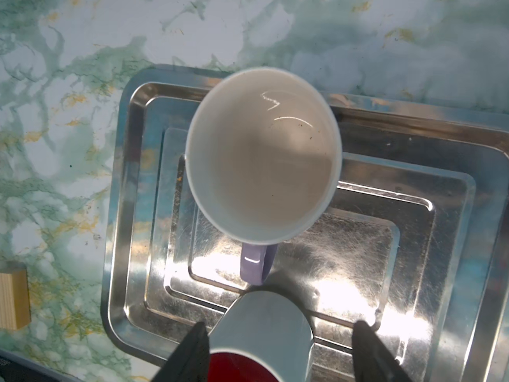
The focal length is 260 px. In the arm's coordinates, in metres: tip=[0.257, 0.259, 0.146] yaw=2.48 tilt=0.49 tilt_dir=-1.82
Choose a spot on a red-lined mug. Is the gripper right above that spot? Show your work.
Red-lined mug: pixel (265, 323)
Going straight down, the gripper lands at: (305, 248)
Offset right in the picture ≈ -0.023 m
Offset up in the picture ≈ -0.038 m
Picture right, in the arm's axes = (cos(yaw), sin(yaw)) = (cos(2.48), sin(2.48)) = (-0.789, 0.614)
Picture up, in the arm's axes = (-sin(yaw), cos(yaw)) = (-0.614, -0.789)
Move = offset right · picture right + offset up · picture up = -0.023 · (-0.789, 0.614) + (-0.038) · (-0.614, -0.789) = (0.041, 0.016) m
Target = tip + move = (0.257, 0.259) + (0.041, 0.016) = (0.298, 0.275) m
Distance to move = √(0.041² + 0.016²) = 0.044 m
Lined up (within 0.02 m)? 0.044 ≥ 0.02, so no
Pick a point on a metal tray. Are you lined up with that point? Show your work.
Metal tray: pixel (491, 160)
Going straight down, the gripper lands at: (305, 248)
Offset right in the picture ≈ 0.134 m
Offset up in the picture ≈ 0.069 m
Picture right, in the arm's axes = (cos(yaw), sin(yaw)) = (cos(2.48), sin(2.48)) = (-0.789, 0.614)
Picture up, in the arm's axes = (-sin(yaw), cos(yaw)) = (-0.614, -0.789)
Move = offset right · picture right + offset up · picture up = 0.134 · (-0.789, 0.614) + 0.069 · (-0.614, -0.789) = (-0.148, 0.028) m
Target = tip + move = (0.257, 0.259) + (-0.148, 0.028) = (0.109, 0.287) m
Distance to move = √((-0.148)² + 0.028²) = 0.151 m
Lined up (within 0.02 m)? 0.151 ≥ 0.02, so no
